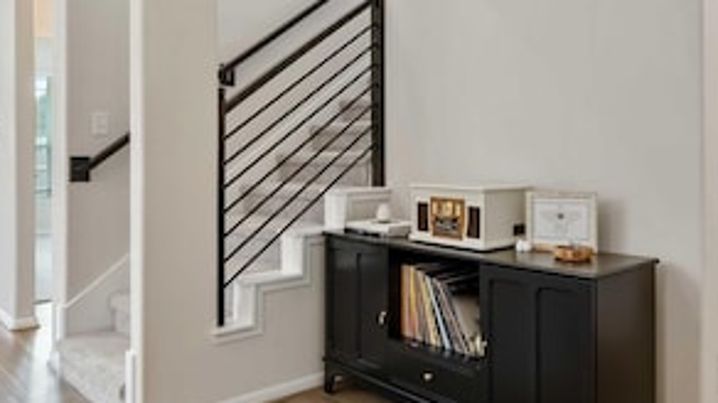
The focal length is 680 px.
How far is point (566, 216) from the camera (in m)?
2.523
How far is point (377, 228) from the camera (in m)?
2.966
